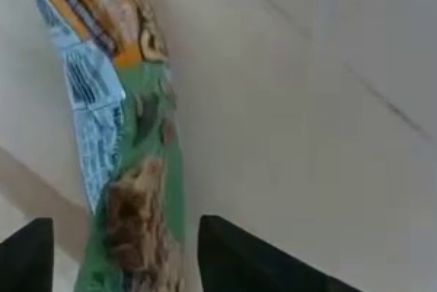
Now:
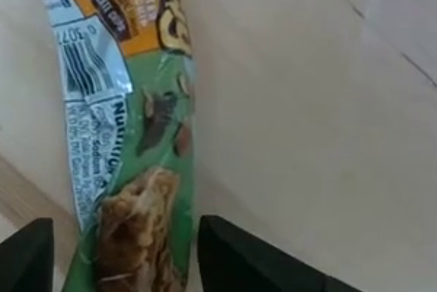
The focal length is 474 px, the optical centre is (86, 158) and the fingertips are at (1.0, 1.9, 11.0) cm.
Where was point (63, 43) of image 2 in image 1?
[67, 63]
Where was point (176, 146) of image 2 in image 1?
[163, 137]
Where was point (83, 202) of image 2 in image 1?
[94, 191]
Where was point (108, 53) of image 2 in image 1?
[103, 68]
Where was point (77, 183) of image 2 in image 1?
[88, 176]
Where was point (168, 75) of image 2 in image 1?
[151, 80]
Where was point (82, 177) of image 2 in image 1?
[91, 171]
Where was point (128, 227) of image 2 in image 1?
[131, 205]
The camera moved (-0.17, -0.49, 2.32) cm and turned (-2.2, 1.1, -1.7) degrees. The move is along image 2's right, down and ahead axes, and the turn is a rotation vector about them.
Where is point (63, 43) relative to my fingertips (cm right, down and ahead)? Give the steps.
Same point in image 1: (67, 63)
Lens distortion: small
Without the rotation = (67, 63) rotated by (2.2, -1.1, 1.7) degrees = (61, 43)
Disparity in x = 61 − 63 = -2 px, too small to triangulate
Depth ≈ 9.7 cm
Right of the camera = (x − centre x) × depth ÷ focal length = (63 − 86) × 9.7 ÷ 474 = -0.5 cm
Down from the camera = (y − centre y) × depth ÷ focal length = (43 − 158) × 9.7 ÷ 474 = -2.4 cm
Offset = (right, down, depth) − fingertips = (-0.5, -2.4, 9.7) − (1.0, 1.9, 11.0) = (-1.5, -4.3, -1.3) cm
Is that point where the fingertips would close? no
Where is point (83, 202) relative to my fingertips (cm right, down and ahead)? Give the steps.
Same point in image 1: (94, 191)
Lens distortion: small
Without the rotation = (94, 191) rotated by (2.2, -1.1, 1.7) degrees = (84, 173)
Disparity in y = 173 − 202 = -29 px
Pixels from centre = 173 − 158 = 15 px
Depth = (focal length × move down − pixels from centre × move ahead) ÷ disparity = (474 × (-0.49) − 15 × 2.32) ÷ (-29) = (-232.26 − 34.8) ÷ (-29) = -267.06 ÷ (-29) = 9.2 cm
Right of the camera = (x − centre x) × depth ÷ focal length = (83 − 86) × 9.2 ÷ 474 = -0.1 cm
Down from the camera = (y − centre y) × depth ÷ focal length = (202 − 158) × 9.2 ÷ 474 = 0.9 cm
Offset = (right, down, depth) − fingertips = (-0.1, 0.9, 9.2) − (1.0, 1.9, 11.0) = (-1.1, -1.0, -1.8) cm
Is that point where the fingertips would close? maybe
